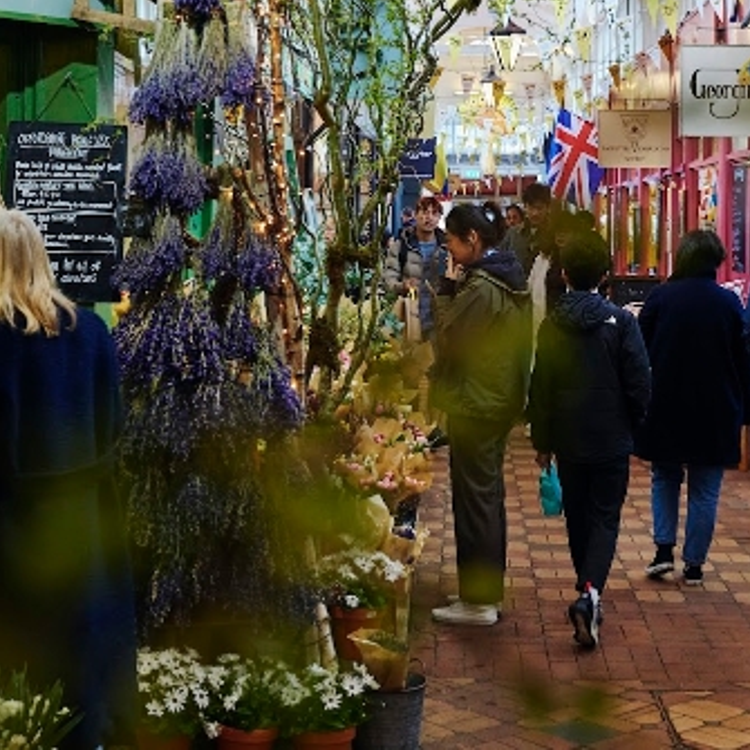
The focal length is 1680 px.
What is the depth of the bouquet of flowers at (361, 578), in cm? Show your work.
Endpoints: (317, 576), (404, 576)
True span: about 31.8 cm
Span in the image = 404 - 317 = 87 px
Depth = focal length * true span / span in the image = 1680 * 31.8 / 87 = 614.1 cm
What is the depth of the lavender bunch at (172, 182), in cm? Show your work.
Endpoints: (128, 186), (207, 186)
True span: about 25.2 cm
Span in the image = 207 - 128 = 79 px
Depth = focal length * true span / span in the image = 1680 * 25.2 / 79 = 535.9 cm
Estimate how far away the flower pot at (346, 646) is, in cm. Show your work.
Endpoints: (358, 607), (358, 662)
True span: about 19.6 cm
Span in the image = 662 - 607 = 55 px
Depth = focal length * true span / span in the image = 1680 * 19.6 / 55 = 598.7 cm
